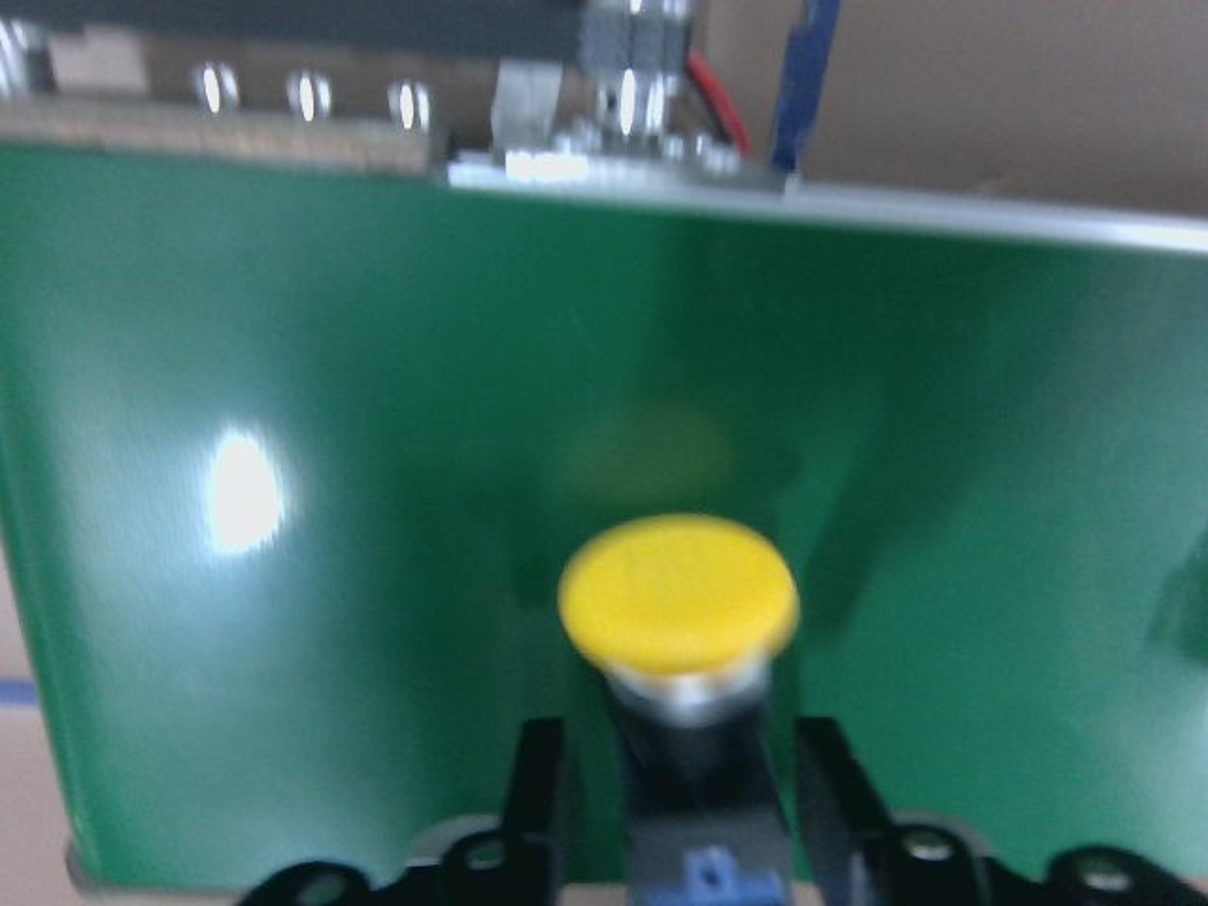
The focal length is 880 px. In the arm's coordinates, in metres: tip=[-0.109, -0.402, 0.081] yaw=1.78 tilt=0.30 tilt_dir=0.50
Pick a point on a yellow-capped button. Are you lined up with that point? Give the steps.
Yellow-capped button: pixel (672, 595)
Where the gripper would land: (677, 770)
Gap right in the image ≈ -0.001 m
Gap up in the image ≈ 0.041 m
Image right, in the arm's axes = (cos(yaw), sin(yaw)) = (cos(1.78), sin(1.78)) = (-0.208, 0.978)
Image up, in the arm's axes = (-sin(yaw), cos(yaw)) = (-0.978, -0.208)
Move = gap right × image right + gap up × image up = -0.001 × (-0.208, 0.978) + 0.041 × (-0.978, -0.208) = (-0.040, -0.010) m
Goal = tip + move = (-0.109, -0.402) + (-0.040, -0.010) = (-0.149, -0.412) m
Distance to move = √((-0.040)² + (-0.010)²) = 0.041 m
Lined up (within 0.02 m)? 0.041 ≥ 0.02, so no
